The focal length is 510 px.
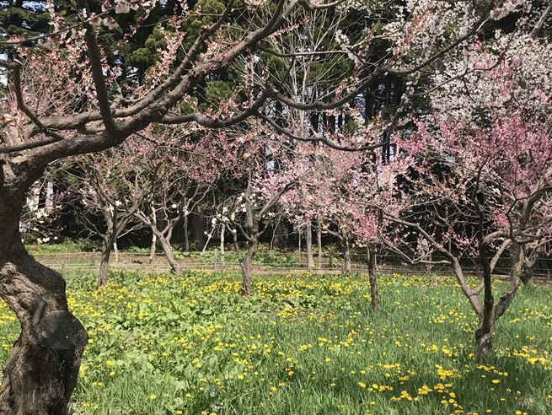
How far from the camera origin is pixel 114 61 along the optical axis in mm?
25921

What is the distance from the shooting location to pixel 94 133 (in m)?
3.30

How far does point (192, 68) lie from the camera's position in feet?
10.1

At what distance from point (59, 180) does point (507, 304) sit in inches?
830

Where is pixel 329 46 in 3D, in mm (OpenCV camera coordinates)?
(2058, -6140, 19105)

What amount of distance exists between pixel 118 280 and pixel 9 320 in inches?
225

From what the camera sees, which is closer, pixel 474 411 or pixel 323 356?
pixel 474 411

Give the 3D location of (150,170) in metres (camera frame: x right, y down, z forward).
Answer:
(-3.37, -1.01, 13.94)

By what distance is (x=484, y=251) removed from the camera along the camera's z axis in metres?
5.46

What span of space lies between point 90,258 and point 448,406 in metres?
21.2

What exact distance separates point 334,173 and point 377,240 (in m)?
4.22

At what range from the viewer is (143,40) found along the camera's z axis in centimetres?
2557

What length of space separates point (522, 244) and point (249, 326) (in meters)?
4.03

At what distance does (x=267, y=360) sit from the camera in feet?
19.6

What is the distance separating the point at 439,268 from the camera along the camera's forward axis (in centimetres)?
2091

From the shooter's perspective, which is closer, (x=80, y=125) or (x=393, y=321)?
(x=80, y=125)

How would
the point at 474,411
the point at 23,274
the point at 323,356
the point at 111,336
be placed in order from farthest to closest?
the point at 111,336 > the point at 323,356 > the point at 474,411 > the point at 23,274

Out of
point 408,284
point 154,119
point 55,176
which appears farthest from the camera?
point 55,176

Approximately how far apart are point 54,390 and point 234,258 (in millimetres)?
19919

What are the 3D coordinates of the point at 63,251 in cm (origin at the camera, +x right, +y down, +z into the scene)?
(-1052, 213, 2622)

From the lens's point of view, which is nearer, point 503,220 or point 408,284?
point 503,220

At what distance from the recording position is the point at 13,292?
141 inches

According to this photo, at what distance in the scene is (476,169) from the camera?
6.96 metres
